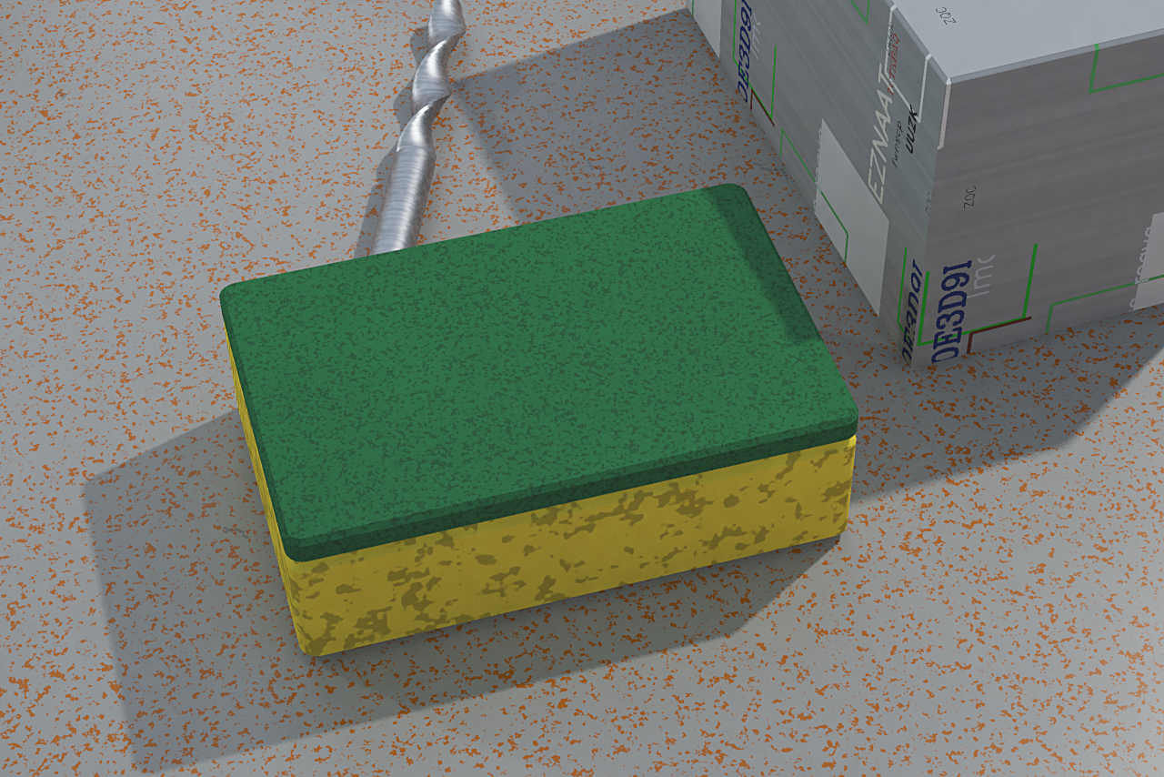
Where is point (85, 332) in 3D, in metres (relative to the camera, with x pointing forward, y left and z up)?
(0.487, 0.102, 0.012)

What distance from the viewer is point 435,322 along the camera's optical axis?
0.440m

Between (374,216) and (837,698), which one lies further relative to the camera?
(374,216)

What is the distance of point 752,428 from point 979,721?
0.065m

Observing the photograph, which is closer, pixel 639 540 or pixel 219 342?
pixel 639 540

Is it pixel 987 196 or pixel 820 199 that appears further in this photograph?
pixel 820 199

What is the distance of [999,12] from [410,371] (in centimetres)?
12.7

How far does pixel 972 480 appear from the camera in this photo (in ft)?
1.495

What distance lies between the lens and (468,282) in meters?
0.448

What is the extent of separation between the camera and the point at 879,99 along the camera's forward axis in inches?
17.96

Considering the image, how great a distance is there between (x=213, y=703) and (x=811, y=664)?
0.352 feet

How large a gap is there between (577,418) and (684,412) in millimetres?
19

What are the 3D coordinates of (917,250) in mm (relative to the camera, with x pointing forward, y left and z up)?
(457, -65, 27)

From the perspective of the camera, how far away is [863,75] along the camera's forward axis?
18.17 inches

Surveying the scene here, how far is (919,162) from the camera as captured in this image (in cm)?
44.4

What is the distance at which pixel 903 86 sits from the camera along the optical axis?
17.45 inches

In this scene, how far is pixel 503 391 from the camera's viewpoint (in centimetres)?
42.8
